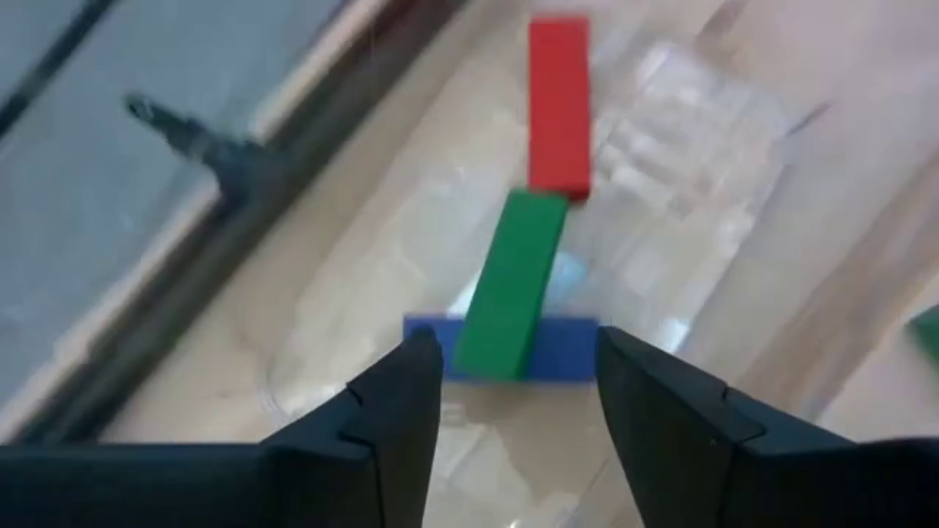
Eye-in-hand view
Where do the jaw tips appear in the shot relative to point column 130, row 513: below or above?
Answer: above
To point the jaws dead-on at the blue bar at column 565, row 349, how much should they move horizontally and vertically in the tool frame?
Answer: right 2 cm; down 3 cm
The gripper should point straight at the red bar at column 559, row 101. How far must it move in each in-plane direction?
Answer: right 2 cm; up 5 cm
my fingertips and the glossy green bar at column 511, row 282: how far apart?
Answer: 6 cm
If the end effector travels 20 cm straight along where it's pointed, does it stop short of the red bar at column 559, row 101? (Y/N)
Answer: N
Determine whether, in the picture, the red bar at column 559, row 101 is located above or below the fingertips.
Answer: above
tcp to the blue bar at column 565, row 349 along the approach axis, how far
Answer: 6 cm
